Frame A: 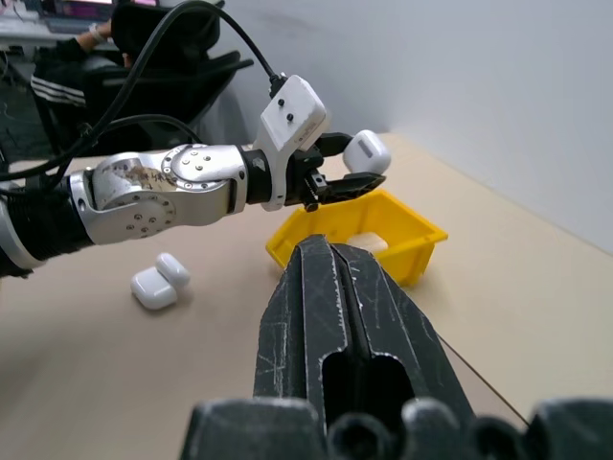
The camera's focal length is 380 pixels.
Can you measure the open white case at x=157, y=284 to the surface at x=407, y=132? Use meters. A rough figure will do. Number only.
0.68
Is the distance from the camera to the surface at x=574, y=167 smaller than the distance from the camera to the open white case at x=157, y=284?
No.
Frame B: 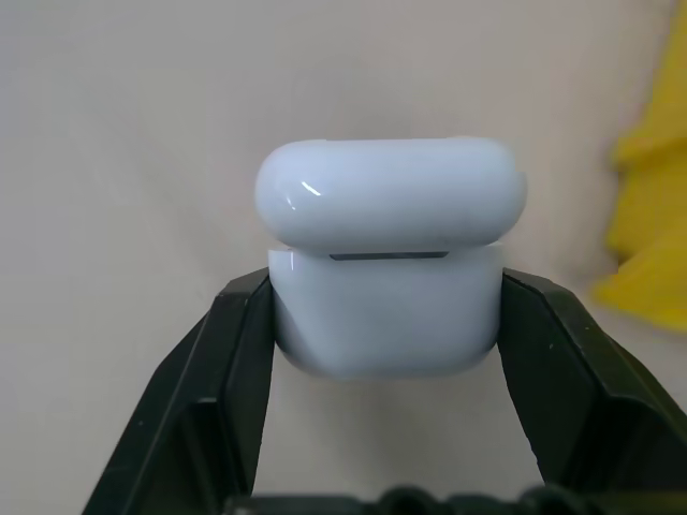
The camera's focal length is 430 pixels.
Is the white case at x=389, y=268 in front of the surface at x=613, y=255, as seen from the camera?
Yes.
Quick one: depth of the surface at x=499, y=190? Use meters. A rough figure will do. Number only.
0.07
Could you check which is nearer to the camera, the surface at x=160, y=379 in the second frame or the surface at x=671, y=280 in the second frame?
surface at x=160, y=379 in the second frame
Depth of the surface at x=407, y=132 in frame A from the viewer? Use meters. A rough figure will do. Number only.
0.87
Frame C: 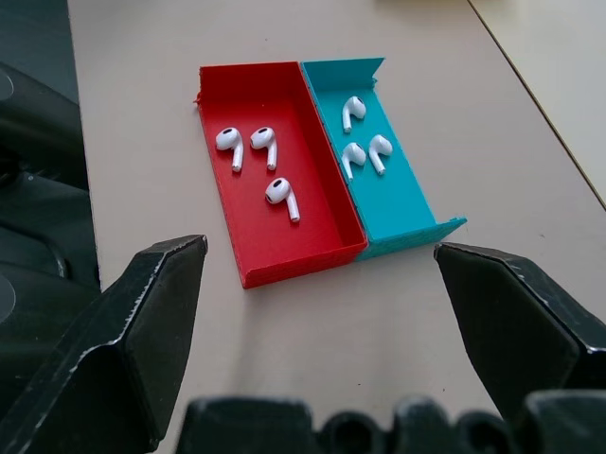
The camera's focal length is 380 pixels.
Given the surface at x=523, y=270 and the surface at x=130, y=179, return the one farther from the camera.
surface at x=130, y=179
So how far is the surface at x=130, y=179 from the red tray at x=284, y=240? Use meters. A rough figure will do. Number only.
0.11
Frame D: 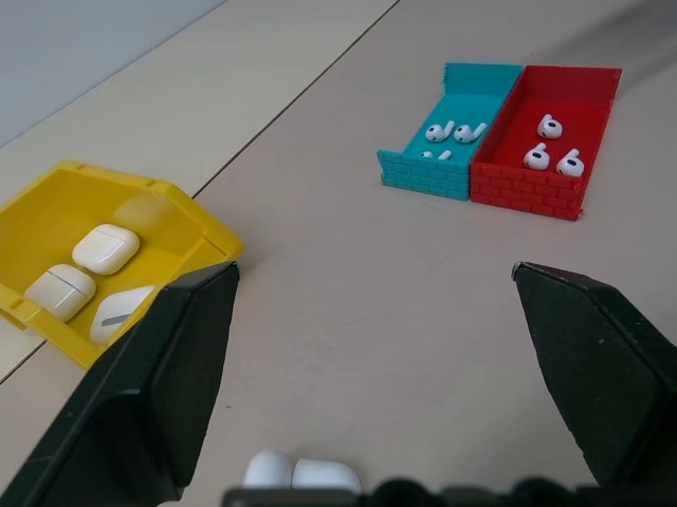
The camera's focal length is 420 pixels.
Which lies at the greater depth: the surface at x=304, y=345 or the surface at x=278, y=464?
surface at x=304, y=345
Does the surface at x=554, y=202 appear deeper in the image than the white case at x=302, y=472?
Yes.
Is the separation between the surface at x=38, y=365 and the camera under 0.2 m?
No.
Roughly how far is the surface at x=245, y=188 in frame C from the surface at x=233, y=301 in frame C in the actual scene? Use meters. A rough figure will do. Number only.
0.08
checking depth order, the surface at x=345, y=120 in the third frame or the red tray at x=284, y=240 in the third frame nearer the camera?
red tray at x=284, y=240 in the third frame
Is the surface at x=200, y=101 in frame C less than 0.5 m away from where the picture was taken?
Yes.
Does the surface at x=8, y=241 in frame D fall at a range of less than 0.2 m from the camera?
No.
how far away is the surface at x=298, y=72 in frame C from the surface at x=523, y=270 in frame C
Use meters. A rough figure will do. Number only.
0.23
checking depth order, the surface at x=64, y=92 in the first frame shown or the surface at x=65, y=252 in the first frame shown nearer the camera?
surface at x=65, y=252 in the first frame shown
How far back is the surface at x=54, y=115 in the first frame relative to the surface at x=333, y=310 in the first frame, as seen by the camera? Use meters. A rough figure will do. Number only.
1.08
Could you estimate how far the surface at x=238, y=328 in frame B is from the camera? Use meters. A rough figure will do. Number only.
0.07
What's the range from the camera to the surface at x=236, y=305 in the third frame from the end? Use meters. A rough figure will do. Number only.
0.08
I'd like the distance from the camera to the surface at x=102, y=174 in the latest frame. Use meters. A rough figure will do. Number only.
0.30
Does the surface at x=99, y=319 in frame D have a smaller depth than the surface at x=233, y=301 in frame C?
No.
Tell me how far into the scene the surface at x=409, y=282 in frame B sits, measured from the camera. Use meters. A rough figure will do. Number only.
0.08
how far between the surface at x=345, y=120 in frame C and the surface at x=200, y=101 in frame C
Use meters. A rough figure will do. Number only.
0.11
